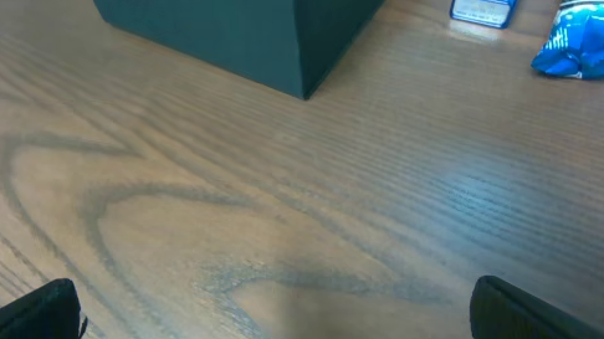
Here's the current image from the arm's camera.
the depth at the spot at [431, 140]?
Close to 9.6 inches.
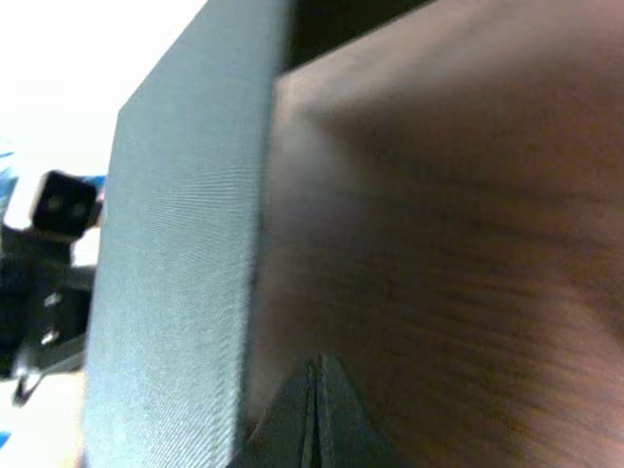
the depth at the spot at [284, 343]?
Close to 8.7 inches.
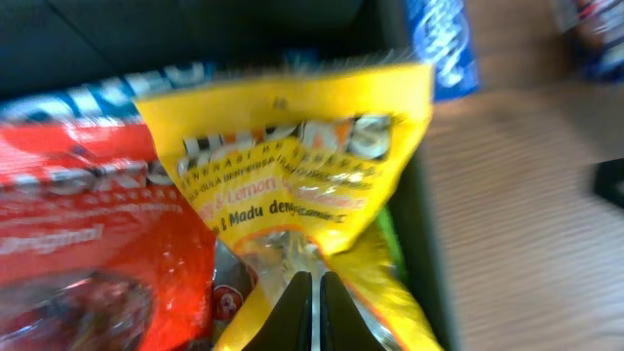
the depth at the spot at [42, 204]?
Close to 4.5 inches.
